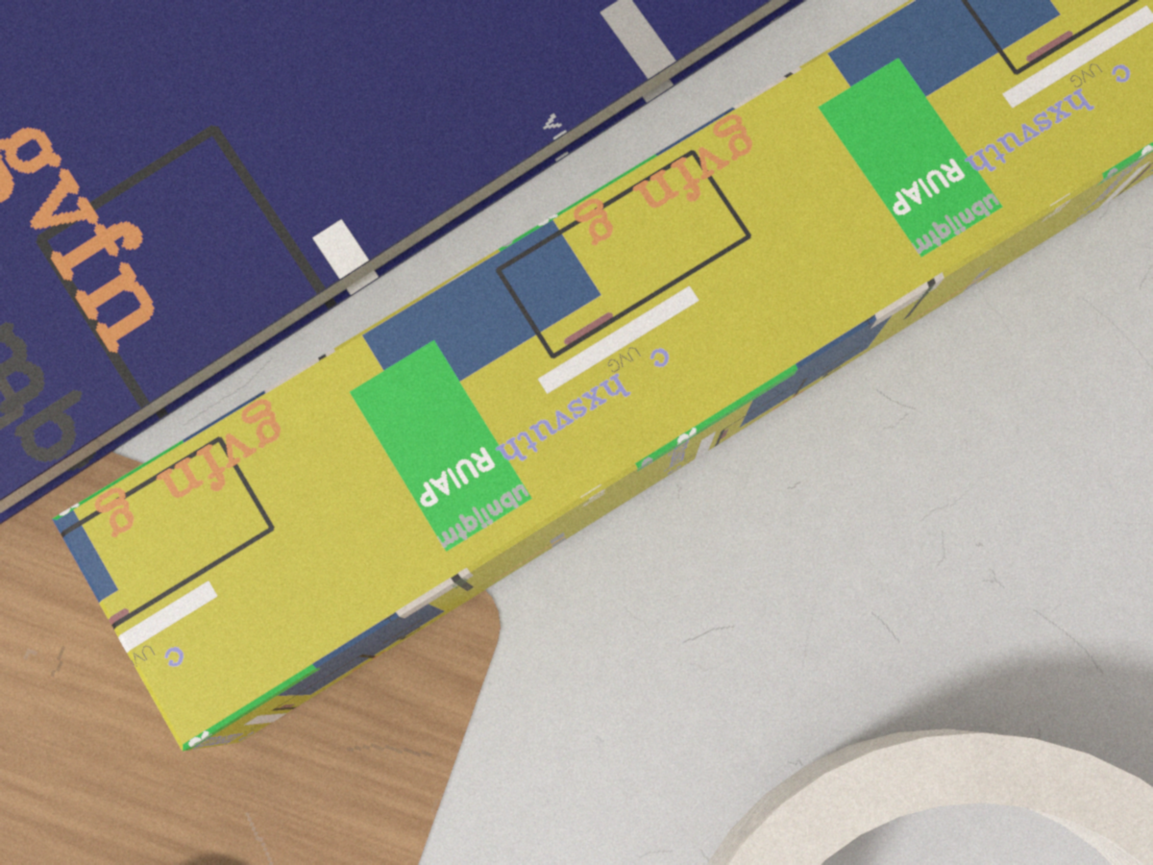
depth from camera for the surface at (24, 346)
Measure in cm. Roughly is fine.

26 cm

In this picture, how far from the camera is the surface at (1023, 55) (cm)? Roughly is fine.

24 cm

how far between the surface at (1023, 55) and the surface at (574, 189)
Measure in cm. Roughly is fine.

8 cm

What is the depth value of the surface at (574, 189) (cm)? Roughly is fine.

28 cm

